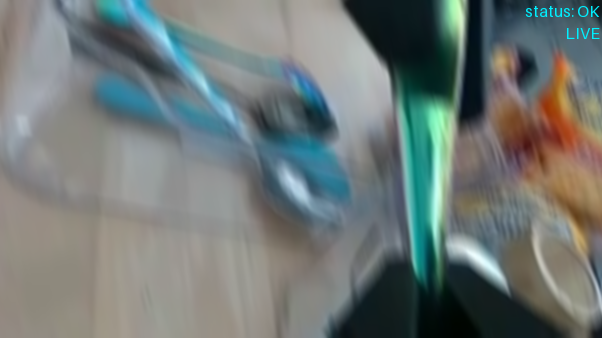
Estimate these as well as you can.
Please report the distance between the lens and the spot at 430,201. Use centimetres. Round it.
Approximately 9cm.
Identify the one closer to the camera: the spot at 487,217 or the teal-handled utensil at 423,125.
The teal-handled utensil at 423,125.
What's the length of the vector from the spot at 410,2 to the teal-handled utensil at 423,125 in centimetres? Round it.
Approximately 2cm.
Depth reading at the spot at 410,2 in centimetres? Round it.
Approximately 10cm.
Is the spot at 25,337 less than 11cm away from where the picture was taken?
No.
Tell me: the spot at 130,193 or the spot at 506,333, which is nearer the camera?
The spot at 506,333.
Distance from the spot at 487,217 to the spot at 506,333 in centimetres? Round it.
Approximately 35cm.
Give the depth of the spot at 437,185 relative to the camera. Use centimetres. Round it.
Approximately 9cm.
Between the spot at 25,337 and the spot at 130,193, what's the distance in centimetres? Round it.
Approximately 9cm.
